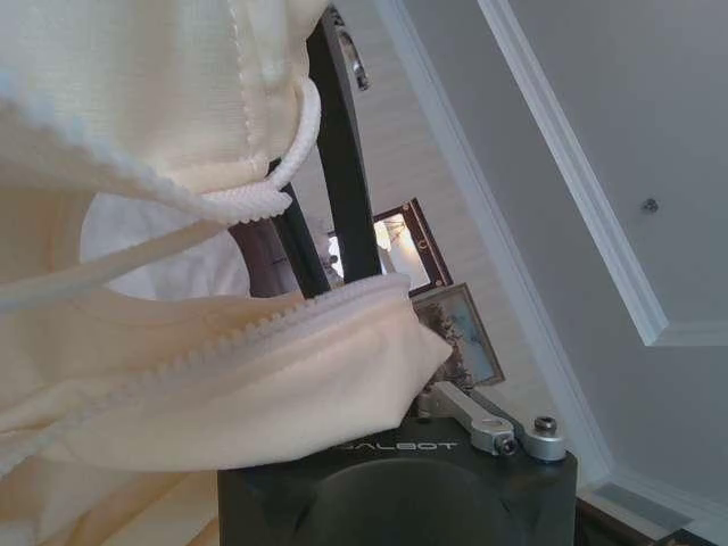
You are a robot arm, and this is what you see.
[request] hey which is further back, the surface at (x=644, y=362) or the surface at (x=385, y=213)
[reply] the surface at (x=385, y=213)
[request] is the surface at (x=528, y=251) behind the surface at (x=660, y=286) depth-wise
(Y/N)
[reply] Y
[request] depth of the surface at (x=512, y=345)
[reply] about 3.50 meters
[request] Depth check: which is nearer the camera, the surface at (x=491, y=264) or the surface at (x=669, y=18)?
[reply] the surface at (x=669, y=18)
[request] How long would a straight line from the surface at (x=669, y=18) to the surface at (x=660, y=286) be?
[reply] about 1.34 meters
